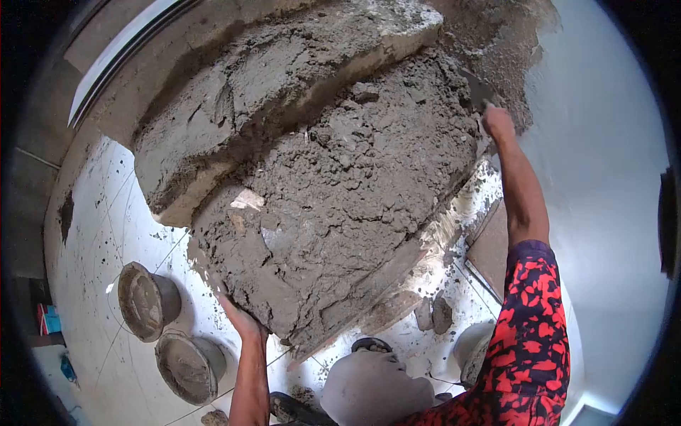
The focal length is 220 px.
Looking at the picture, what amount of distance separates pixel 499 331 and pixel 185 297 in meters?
0.81

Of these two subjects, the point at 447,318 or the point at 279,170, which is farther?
the point at 447,318

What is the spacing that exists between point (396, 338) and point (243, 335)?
1.406 feet

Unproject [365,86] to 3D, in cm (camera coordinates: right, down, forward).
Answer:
(5.5, -30.8, 42.9)

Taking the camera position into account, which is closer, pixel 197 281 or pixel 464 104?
pixel 464 104

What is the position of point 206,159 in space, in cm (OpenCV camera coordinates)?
(-25.1, -11.6, 34.0)

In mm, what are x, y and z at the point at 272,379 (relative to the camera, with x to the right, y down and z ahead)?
(-218, 499, 538)

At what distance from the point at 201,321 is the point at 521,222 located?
0.85 meters

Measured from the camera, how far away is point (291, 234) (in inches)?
16.40

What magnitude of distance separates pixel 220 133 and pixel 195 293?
0.53 m

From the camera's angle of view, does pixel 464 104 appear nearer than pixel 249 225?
No

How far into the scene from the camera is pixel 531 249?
0.20 meters

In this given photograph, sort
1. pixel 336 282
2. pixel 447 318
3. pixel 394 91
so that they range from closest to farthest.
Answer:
pixel 336 282
pixel 394 91
pixel 447 318

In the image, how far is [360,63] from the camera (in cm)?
41.2

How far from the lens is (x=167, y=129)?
31.9cm

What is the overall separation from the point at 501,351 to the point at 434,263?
0.47m

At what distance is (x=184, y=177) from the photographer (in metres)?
0.33

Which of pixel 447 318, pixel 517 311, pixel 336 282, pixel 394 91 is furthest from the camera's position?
pixel 447 318

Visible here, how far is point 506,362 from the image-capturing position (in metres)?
0.13

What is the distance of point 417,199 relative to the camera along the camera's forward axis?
44.5cm

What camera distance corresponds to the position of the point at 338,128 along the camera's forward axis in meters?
0.44

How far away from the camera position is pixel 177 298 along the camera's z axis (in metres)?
0.56

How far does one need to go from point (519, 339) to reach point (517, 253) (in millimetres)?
119
